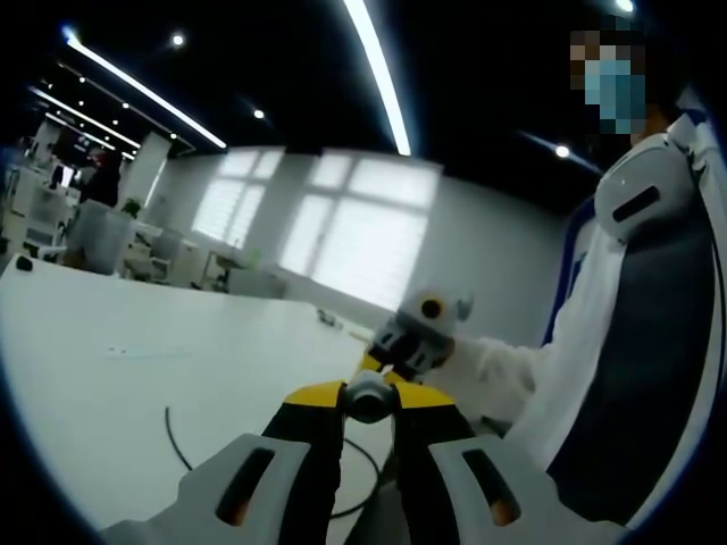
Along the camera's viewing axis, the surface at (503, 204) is 7.3 ft out.
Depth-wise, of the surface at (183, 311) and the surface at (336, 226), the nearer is the surface at (183, 311).
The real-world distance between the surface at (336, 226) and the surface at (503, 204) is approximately 6.2 ft.
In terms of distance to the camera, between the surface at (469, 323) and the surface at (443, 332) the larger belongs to the surface at (469, 323).
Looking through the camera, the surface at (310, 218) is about 9.0 ft away.
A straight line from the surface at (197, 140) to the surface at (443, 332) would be 17.6 ft long.
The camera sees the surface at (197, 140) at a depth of 11.0 ft.
